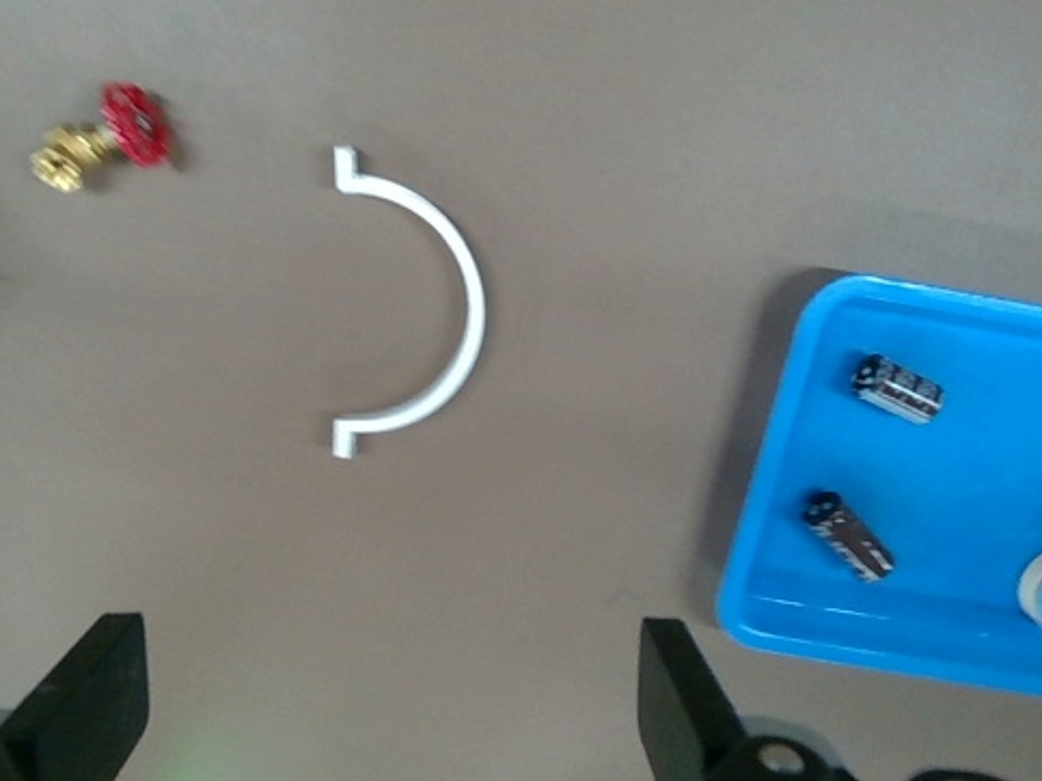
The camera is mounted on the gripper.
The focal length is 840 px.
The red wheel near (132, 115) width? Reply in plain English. The width of the red wheel near (132, 115) is 5.0 centimetres.
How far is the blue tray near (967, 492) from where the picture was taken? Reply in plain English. In camera coordinates, the blue tray near (967, 492) has a depth of 56.9 centimetres.
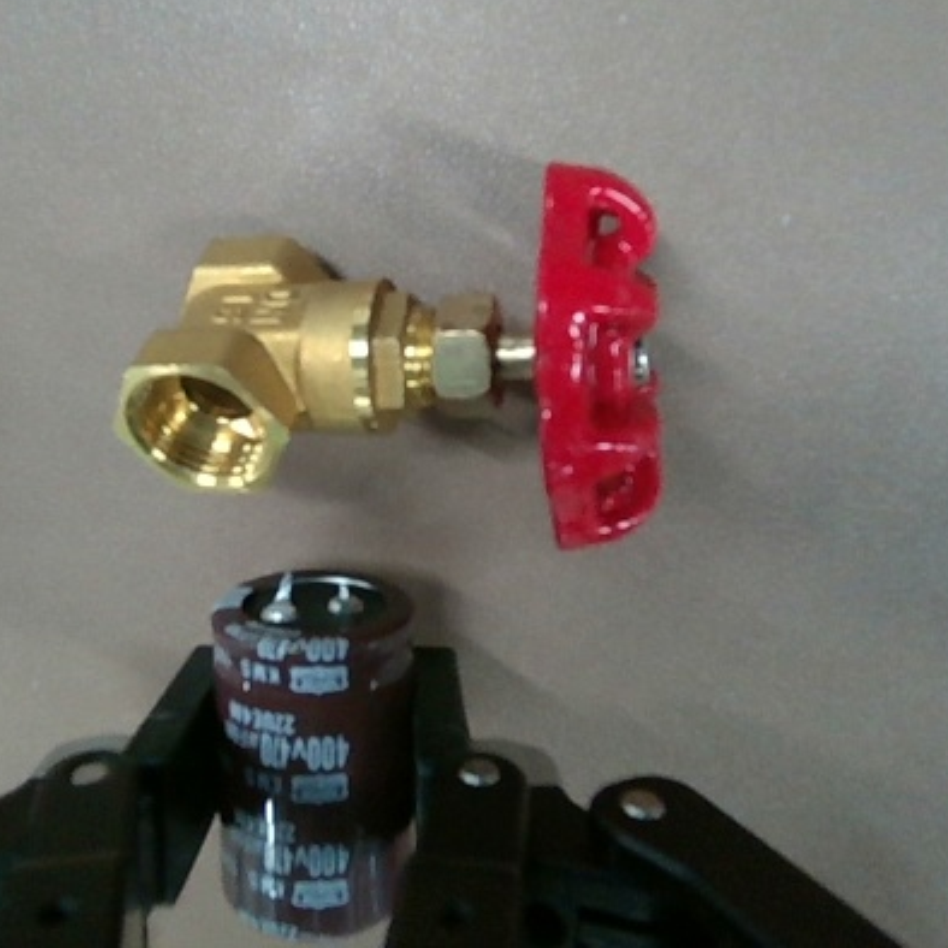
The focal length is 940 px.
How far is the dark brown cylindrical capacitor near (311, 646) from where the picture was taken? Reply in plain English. In camera coordinates, the dark brown cylindrical capacitor near (311, 646) has a depth of 12.3 centimetres.
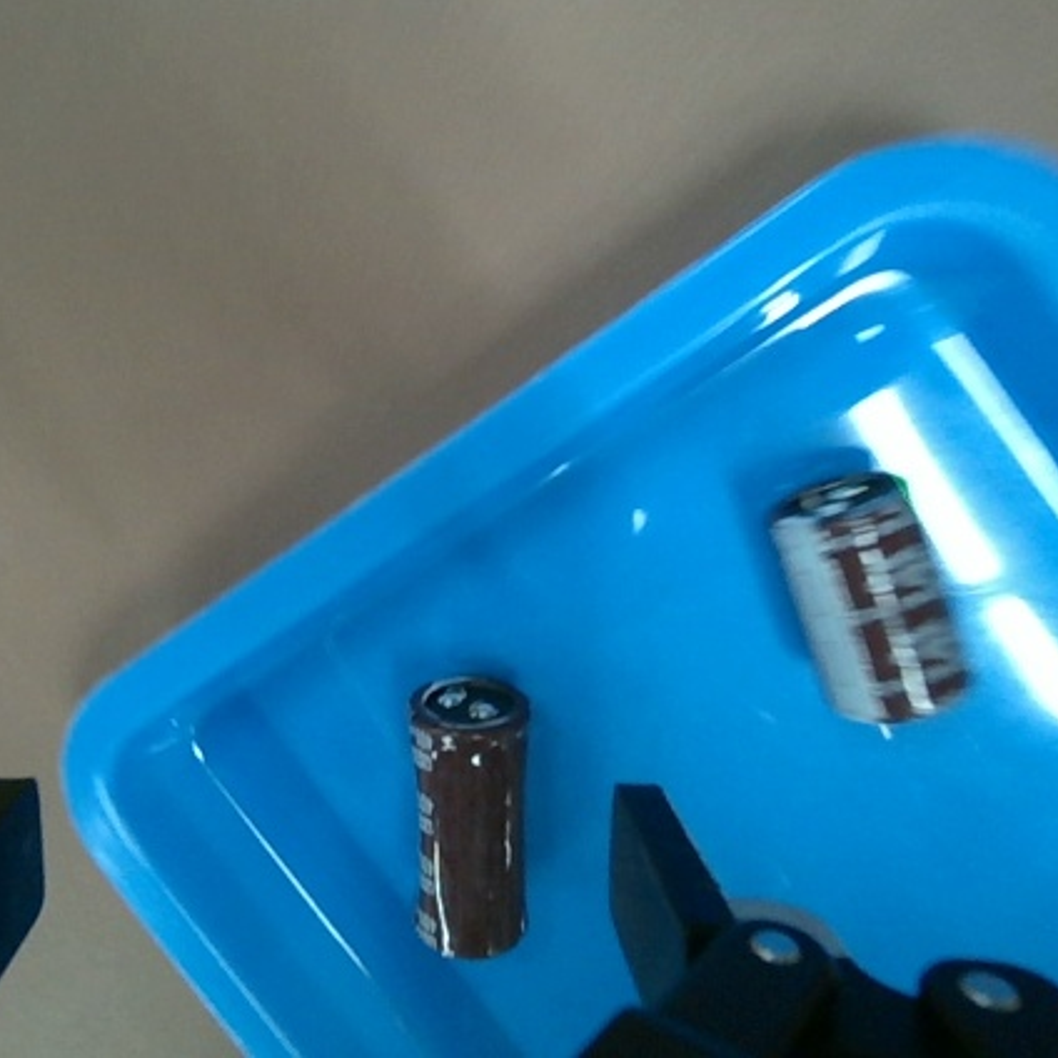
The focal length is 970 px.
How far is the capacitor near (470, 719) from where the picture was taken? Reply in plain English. In camera coordinates, the capacitor near (470, 719) has a depth of 22.0 centimetres.
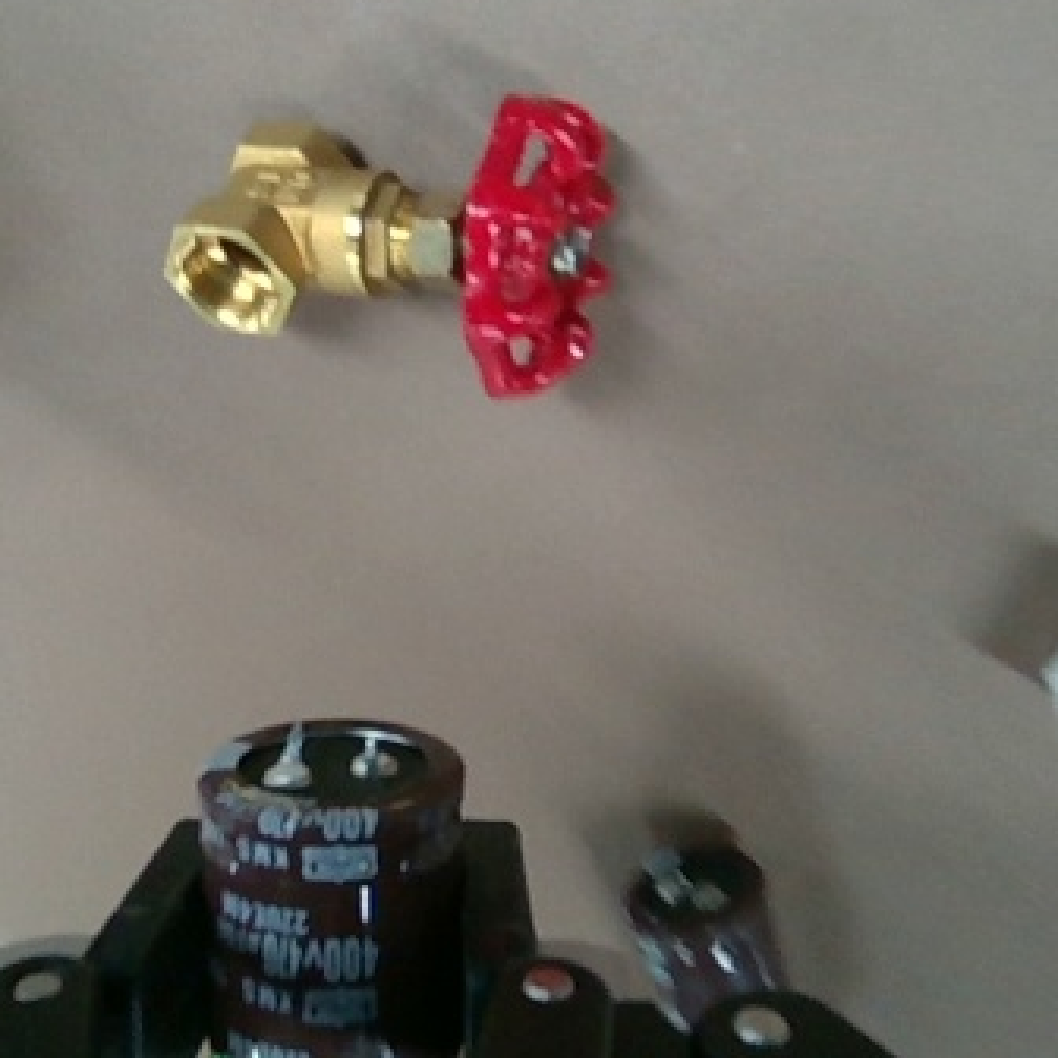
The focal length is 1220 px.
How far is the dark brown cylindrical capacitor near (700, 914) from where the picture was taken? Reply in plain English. In camera coordinates, the dark brown cylindrical capacitor near (700, 914) has a depth of 24.5 centimetres.
